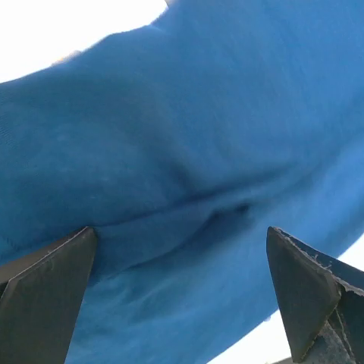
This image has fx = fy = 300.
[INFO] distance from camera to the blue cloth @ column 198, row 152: 14.6cm
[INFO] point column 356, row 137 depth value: 18.9cm
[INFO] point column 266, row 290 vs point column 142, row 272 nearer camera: point column 142, row 272
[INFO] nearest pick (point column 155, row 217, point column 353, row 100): point column 155, row 217
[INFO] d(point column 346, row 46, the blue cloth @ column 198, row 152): 10.9cm
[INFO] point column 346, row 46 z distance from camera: 16.5cm
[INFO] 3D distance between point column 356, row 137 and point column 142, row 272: 16.0cm
